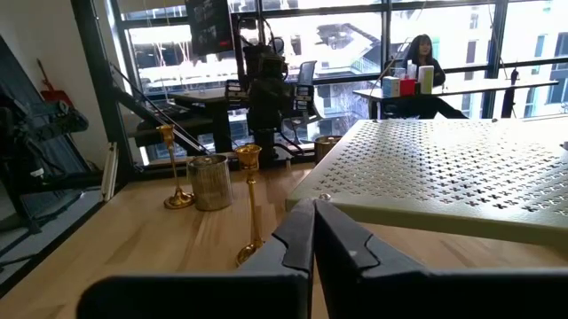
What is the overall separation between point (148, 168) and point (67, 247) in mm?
346

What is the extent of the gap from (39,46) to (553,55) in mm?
5747

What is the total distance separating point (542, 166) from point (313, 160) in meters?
0.56

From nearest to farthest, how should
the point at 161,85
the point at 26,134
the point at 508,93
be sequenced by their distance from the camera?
the point at 26,134
the point at 508,93
the point at 161,85

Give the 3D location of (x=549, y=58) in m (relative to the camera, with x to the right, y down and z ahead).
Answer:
(3.200, -1.243, 3.506)

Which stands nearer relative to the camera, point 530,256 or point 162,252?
point 530,256

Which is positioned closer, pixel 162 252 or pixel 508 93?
pixel 162 252

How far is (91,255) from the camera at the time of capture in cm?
43.8

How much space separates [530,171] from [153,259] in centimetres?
46.1

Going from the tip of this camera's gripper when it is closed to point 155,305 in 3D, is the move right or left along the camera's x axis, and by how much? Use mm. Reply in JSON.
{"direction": "left", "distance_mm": 27}

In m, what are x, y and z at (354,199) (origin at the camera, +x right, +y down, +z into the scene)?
(0.049, 0.030, 0.218)

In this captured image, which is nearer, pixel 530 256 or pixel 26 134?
pixel 530 256

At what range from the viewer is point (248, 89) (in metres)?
0.61

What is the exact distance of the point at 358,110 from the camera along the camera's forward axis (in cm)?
352.6

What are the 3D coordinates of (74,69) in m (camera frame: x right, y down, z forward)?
(-2.191, -0.920, 2.895)

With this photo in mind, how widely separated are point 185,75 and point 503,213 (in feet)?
11.58

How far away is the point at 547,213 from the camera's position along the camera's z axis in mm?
179

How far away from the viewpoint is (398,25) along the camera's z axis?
340.5 cm

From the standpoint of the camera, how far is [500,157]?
28.0 centimetres

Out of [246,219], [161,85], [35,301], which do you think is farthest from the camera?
[161,85]

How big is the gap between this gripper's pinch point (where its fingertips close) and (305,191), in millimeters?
129

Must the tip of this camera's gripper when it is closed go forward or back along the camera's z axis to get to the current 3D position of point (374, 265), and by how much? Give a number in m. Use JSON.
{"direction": "back", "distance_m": 0.049}

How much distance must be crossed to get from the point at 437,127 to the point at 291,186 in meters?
0.32

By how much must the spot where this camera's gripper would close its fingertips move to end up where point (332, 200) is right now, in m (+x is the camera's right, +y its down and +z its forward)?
(0.022, 0.013, 0.111)

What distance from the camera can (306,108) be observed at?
620 mm

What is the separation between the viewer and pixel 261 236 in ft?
1.50

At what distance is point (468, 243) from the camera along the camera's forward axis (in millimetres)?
397
